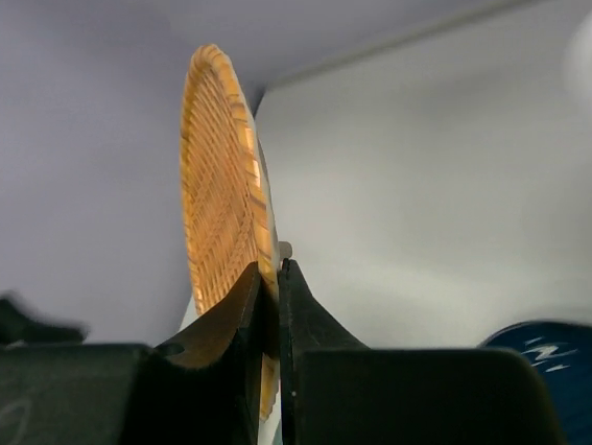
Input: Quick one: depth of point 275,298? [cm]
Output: 10.5 cm.
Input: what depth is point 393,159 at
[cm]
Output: 50.2 cm.
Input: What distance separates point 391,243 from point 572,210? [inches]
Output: 7.0 in.
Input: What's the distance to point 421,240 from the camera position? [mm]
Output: 429 mm.
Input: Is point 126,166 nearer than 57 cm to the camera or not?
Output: No.
